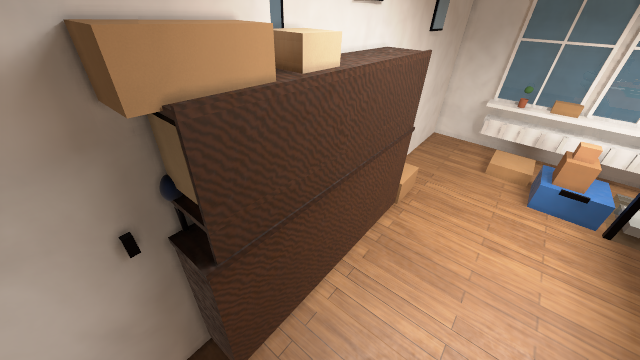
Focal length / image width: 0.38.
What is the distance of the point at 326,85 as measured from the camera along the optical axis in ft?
3.93

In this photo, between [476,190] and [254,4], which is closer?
[254,4]

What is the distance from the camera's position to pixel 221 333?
4.592 feet

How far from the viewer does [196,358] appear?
64.09 inches

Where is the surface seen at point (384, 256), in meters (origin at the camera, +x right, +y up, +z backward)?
(0.592, -0.703, -2.364)

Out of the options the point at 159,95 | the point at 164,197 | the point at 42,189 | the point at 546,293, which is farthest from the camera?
the point at 546,293

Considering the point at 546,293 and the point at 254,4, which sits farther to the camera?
the point at 546,293

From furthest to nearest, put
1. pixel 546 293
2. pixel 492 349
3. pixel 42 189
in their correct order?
pixel 546 293
pixel 492 349
pixel 42 189

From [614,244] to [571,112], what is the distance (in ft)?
6.02

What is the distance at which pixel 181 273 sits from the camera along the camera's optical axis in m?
1.33

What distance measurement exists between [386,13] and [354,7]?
489mm

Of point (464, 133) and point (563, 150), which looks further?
point (464, 133)

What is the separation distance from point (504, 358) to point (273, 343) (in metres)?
1.53

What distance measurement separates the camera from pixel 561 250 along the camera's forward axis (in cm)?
250.5

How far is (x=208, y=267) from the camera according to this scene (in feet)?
3.50

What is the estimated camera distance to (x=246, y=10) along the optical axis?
1.09 m

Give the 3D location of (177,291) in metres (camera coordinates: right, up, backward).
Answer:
(-0.752, -0.589, -1.359)

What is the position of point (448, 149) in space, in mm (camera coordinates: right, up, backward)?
(2148, 510, -4302)

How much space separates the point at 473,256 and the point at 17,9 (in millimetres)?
3026

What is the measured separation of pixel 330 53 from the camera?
4.271ft

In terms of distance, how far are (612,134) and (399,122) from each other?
3526mm

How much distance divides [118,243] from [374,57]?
5.680ft

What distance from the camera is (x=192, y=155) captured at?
80.5cm
